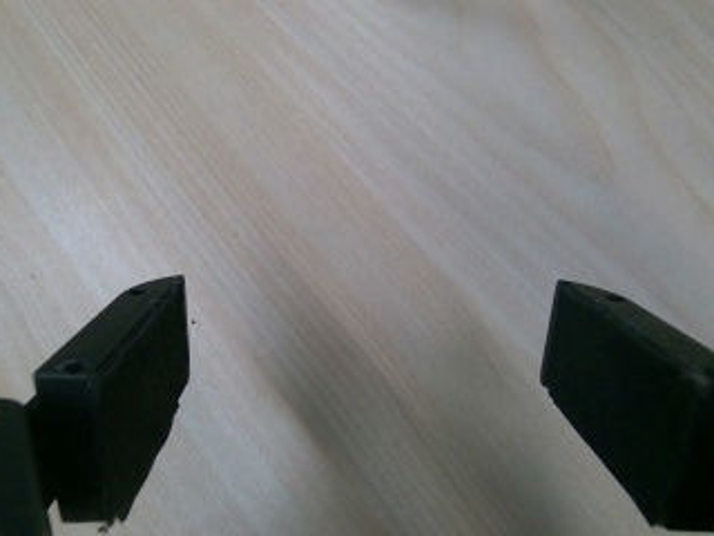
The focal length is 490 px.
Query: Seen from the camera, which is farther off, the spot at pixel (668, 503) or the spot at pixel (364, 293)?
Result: the spot at pixel (364, 293)
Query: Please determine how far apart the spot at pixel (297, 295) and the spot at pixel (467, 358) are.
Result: 1.9 inches
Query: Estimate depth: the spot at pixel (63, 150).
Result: 5.5 inches
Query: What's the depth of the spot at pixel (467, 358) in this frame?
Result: 5.0 inches
